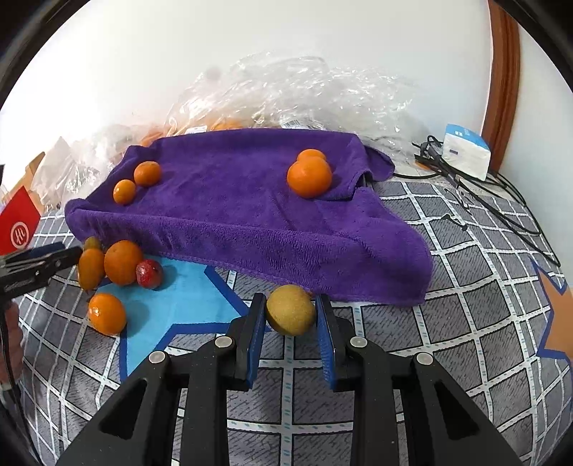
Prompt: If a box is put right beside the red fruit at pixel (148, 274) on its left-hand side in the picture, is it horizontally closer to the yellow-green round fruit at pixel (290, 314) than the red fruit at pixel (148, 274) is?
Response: No.

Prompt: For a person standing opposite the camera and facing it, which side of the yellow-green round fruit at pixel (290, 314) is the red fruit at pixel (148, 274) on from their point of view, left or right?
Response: Right.

